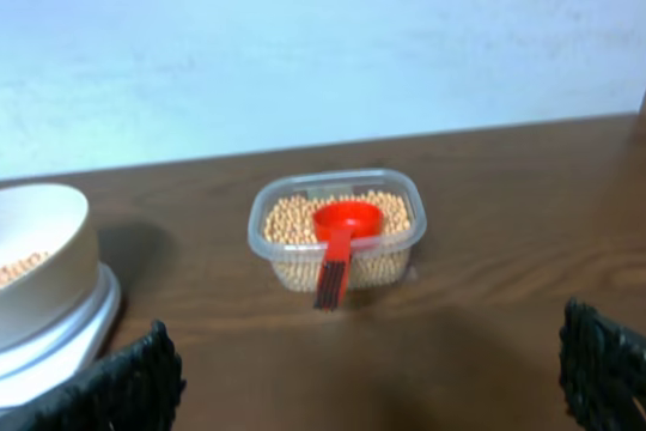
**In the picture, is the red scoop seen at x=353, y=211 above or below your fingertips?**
Above

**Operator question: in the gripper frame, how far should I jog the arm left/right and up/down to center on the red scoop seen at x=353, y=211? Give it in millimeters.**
Left 5 mm / down 84 mm

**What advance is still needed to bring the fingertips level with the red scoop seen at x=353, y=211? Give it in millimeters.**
Approx. 275 mm

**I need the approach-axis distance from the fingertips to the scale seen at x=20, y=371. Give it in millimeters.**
Approx. 147 mm

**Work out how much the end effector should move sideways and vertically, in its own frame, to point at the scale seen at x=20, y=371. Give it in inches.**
Left 10.3 in / down 6.5 in

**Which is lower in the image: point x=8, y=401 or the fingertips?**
Point x=8, y=401

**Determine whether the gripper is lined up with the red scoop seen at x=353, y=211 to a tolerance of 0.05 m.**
No

